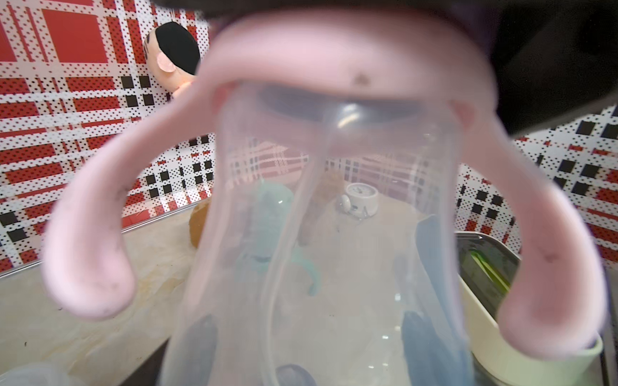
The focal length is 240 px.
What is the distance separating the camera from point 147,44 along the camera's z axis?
403 millimetres

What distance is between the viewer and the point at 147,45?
40.2 centimetres

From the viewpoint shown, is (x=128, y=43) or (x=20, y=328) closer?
(x=20, y=328)

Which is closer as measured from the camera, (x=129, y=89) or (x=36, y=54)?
(x=36, y=54)

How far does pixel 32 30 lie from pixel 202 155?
0.342 m

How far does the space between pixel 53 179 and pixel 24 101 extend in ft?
0.428

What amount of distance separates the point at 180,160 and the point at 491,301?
0.659m

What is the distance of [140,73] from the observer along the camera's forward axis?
1.566 ft

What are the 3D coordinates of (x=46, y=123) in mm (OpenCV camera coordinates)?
(-457, -113, 409)

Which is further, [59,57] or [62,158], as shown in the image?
[62,158]

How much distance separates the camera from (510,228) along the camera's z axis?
551 mm

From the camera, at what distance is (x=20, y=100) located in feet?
1.239

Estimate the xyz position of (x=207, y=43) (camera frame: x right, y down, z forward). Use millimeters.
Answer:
(-233, -324, 542)

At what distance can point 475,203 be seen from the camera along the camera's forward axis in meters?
0.585

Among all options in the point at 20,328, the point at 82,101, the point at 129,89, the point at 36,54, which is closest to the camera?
the point at 20,328

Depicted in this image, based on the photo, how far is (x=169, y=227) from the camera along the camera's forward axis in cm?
52.1

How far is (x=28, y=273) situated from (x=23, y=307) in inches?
3.22

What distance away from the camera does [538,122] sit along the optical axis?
65 millimetres

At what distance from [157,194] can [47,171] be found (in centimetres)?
19.3

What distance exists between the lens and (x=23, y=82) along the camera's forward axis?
0.373m

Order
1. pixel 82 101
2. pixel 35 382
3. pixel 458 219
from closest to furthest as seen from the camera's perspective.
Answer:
1. pixel 35 382
2. pixel 82 101
3. pixel 458 219

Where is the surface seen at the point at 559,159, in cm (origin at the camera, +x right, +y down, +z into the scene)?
(47.3, -6.0, 45.8)

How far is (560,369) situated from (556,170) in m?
0.361
